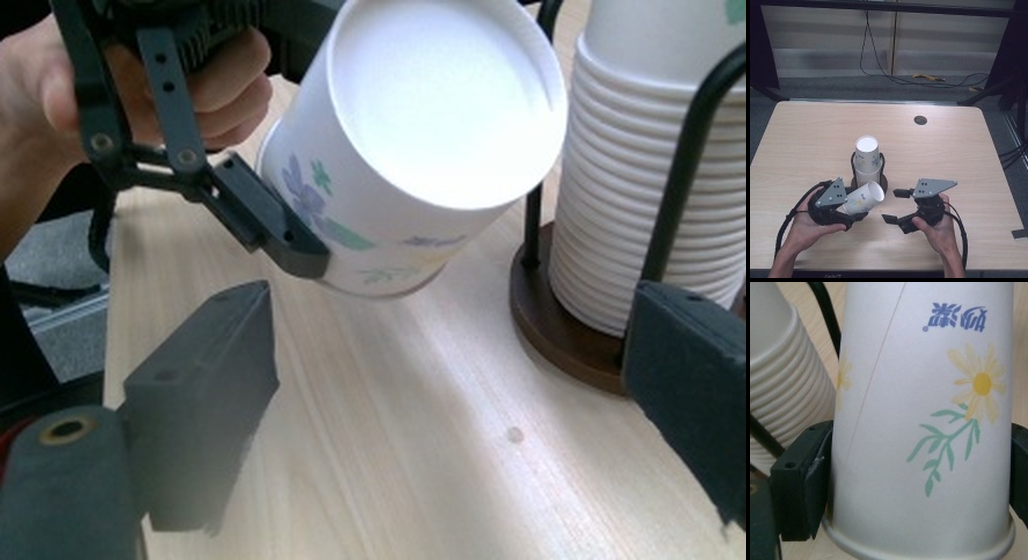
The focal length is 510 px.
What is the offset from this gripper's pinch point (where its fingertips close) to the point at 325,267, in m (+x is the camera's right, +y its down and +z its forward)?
(-0.029, -0.010, 0.034)

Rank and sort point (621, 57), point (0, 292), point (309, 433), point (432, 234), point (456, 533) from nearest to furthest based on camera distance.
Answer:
point (432, 234) → point (621, 57) → point (456, 533) → point (309, 433) → point (0, 292)

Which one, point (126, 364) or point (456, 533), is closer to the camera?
point (456, 533)

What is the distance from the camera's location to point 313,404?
0.21 metres

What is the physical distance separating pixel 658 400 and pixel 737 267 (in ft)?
0.37

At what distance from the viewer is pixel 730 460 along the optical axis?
0.07m

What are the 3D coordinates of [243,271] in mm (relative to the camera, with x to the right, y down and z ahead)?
(-68, -4, 273)

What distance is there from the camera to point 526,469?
17.4cm

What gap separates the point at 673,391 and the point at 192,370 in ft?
0.24

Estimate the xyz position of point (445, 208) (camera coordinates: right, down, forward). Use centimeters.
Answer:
(1.5, -1.4, 10.2)

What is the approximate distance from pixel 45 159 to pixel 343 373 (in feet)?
0.51

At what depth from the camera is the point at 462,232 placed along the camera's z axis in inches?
4.48

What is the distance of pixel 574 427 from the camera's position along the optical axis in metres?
0.18

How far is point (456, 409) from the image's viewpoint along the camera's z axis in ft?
0.64

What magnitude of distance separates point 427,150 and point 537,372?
0.13m

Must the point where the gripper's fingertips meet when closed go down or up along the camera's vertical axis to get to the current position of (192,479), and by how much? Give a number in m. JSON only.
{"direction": "down", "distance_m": 0.020}

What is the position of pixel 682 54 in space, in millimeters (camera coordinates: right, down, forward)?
(78, -57, 123)

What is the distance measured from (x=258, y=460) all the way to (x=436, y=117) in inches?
5.82

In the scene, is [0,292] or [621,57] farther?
[0,292]

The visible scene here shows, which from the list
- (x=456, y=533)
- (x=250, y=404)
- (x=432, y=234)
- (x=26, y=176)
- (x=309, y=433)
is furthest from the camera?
(x=26, y=176)

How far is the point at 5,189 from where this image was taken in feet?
0.75

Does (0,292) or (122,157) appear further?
(0,292)

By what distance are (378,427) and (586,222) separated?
10.8 cm

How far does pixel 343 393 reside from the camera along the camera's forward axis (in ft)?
0.69

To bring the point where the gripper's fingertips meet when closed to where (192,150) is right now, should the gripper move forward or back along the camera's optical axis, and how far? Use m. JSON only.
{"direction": "forward", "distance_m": 0.032}

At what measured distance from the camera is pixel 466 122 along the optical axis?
10.6 centimetres

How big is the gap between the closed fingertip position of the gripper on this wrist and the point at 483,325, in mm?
116
